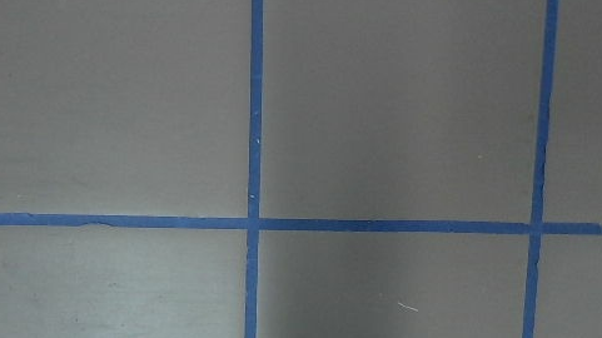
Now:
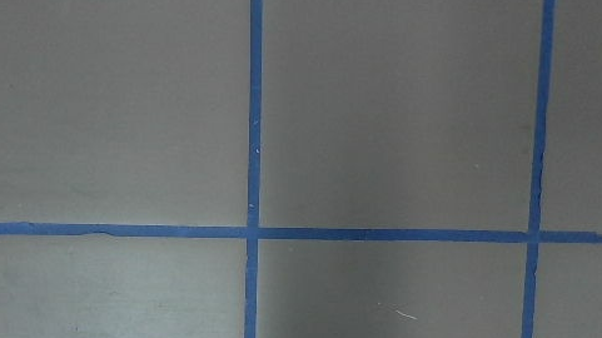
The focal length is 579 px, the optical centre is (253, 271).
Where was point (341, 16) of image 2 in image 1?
[342, 5]
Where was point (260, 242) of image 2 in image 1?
[261, 233]
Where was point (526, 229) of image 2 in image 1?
[528, 221]
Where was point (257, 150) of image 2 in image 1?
[257, 141]
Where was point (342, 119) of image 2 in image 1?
[343, 109]
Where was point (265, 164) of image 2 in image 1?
[266, 154]
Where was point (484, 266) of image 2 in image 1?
[486, 257]
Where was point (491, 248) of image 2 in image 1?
[493, 239]
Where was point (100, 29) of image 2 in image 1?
[99, 17]
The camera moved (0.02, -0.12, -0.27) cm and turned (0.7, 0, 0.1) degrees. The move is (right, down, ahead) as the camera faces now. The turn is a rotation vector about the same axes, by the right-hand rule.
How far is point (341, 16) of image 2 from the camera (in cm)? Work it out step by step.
Same point in image 1: (342, 5)
Lens distortion: small
Corrected for the turn = (342, 5) rotated by (-0.7, 0, -0.1) degrees = (341, 13)
Disparity in y = 13 − 16 = -3 px, too small to triangulate
Depth ≈ 48.2 cm
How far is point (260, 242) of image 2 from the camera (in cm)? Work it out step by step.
Same point in image 1: (261, 233)
Lens distortion: small
Corrected for the turn = (261, 233) rotated by (-0.7, 0, -0.1) degrees = (261, 240)
Disparity in y = 240 − 242 = -2 px, too small to triangulate
Depth ≈ 50.0 cm
